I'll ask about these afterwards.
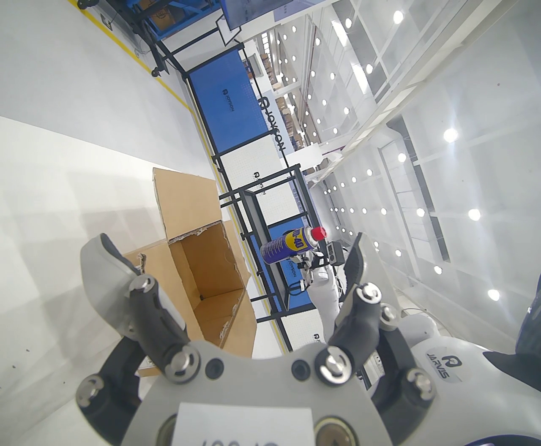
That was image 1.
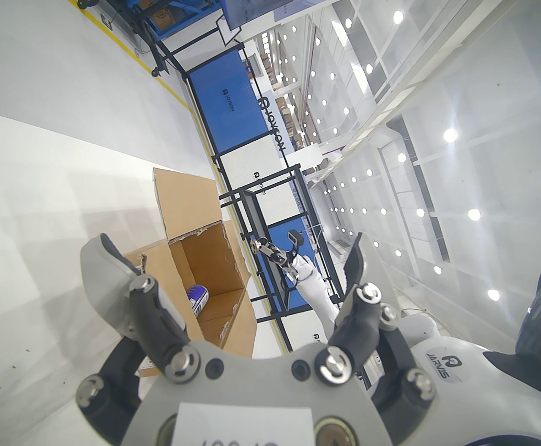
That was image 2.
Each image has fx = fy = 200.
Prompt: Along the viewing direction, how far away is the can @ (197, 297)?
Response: About 0.53 m.

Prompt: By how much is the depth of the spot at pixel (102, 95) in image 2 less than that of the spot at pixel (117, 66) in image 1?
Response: 0.29 m.

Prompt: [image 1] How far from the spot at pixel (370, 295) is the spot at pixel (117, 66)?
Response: About 2.52 m.

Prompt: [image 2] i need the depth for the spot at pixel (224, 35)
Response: About 2.42 m.

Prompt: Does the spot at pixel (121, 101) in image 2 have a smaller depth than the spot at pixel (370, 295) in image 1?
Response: No.

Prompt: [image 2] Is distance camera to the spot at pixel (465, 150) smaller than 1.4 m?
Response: No.

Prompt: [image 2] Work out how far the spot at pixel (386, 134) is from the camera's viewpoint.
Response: About 4.65 m.

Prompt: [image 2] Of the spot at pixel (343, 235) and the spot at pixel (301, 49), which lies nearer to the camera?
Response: The spot at pixel (301, 49).

